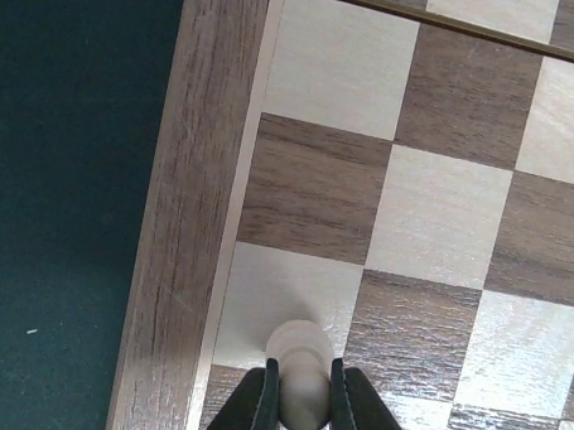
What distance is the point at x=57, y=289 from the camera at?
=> approx. 13.6 cm
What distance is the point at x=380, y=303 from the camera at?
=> approx. 11.8 cm
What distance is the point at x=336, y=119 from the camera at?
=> approx. 11.2 cm
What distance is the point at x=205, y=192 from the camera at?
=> approx. 11.2 cm
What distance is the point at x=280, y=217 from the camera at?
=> approx. 11.3 cm
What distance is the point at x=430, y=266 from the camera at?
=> approx. 11.7 cm
